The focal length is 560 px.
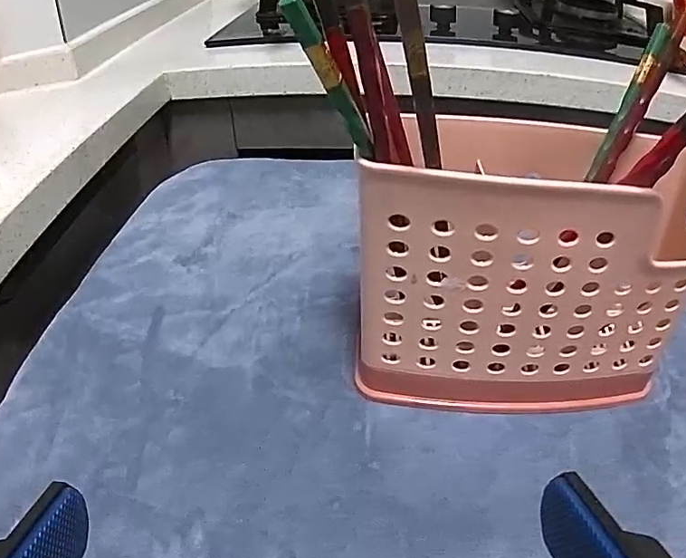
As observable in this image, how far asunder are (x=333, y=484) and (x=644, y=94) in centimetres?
25.3

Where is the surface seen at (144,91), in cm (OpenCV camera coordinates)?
(-23.0, -22.5, 60.2)

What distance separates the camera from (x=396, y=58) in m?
0.640

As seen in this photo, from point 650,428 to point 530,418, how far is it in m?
0.077

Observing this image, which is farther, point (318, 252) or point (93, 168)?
point (93, 168)

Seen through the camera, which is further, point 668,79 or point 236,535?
point 668,79

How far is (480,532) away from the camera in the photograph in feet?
0.799

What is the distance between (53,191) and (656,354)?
481 mm

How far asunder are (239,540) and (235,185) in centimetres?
34.4

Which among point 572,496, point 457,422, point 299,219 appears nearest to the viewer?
point 572,496

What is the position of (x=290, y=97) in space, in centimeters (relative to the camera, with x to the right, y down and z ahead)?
(-6.3, -22.6, 66.7)

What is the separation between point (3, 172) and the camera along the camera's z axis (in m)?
0.453

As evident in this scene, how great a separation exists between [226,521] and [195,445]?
51mm

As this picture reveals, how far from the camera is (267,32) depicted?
745mm

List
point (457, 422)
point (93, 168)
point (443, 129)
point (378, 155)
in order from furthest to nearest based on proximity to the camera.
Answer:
1. point (93, 168)
2. point (457, 422)
3. point (443, 129)
4. point (378, 155)

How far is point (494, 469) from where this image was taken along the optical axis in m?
0.272

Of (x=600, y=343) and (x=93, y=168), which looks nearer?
(x=600, y=343)

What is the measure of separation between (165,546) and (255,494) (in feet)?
0.175

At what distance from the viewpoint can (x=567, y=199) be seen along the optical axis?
218mm

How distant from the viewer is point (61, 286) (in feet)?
1.532

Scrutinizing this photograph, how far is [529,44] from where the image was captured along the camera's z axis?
686 mm

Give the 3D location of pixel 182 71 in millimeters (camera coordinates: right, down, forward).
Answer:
(-198, -264, 647)

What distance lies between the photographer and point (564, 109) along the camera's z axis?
63.1 cm
